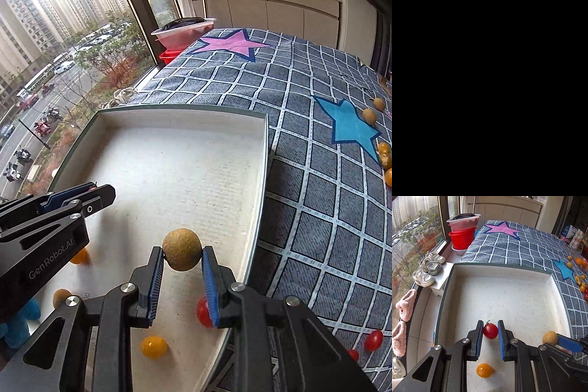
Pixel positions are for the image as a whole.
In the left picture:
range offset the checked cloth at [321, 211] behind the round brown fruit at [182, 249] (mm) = 29
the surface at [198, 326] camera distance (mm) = 113
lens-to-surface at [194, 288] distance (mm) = 127
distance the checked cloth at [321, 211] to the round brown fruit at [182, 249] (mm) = 128
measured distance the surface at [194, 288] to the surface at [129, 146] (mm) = 168
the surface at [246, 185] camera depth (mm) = 160
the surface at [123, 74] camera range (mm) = 1068
